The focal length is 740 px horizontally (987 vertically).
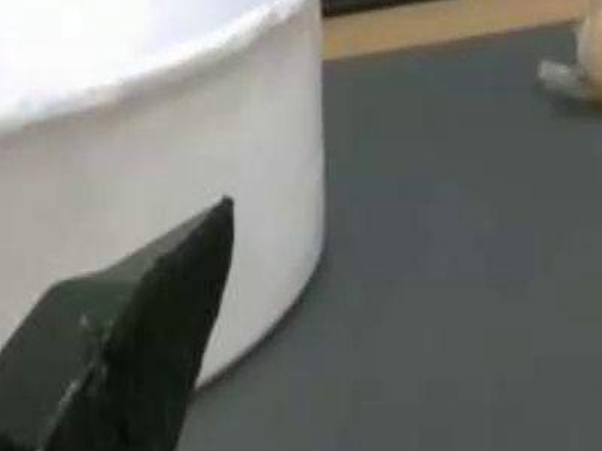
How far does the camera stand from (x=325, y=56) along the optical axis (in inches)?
22.79

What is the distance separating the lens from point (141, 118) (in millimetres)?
218

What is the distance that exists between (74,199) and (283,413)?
81mm

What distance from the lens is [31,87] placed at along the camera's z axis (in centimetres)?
40.4

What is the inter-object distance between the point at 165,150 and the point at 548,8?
1.441 ft

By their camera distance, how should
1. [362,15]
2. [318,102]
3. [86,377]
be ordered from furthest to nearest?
[362,15]
[318,102]
[86,377]

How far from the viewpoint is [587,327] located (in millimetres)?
243

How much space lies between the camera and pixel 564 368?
23.0 cm

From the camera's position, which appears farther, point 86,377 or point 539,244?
point 539,244

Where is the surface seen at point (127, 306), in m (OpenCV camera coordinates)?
(-0.022, 0.008, 0.102)

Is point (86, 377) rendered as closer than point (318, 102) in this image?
Yes

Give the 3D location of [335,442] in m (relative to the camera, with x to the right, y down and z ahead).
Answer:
(0.011, 0.051, 0.232)

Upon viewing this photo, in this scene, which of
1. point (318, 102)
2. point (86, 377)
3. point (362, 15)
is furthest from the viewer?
point (362, 15)

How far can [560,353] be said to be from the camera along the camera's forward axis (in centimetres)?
23.6

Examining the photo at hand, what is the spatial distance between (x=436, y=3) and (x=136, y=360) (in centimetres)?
59.1

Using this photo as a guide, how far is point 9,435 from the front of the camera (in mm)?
84

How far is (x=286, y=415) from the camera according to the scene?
0.807 ft

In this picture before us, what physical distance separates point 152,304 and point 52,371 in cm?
1.7

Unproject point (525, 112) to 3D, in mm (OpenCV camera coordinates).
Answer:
(127, -49, 404)

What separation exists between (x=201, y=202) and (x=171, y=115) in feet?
0.08

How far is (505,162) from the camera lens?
1.177 feet
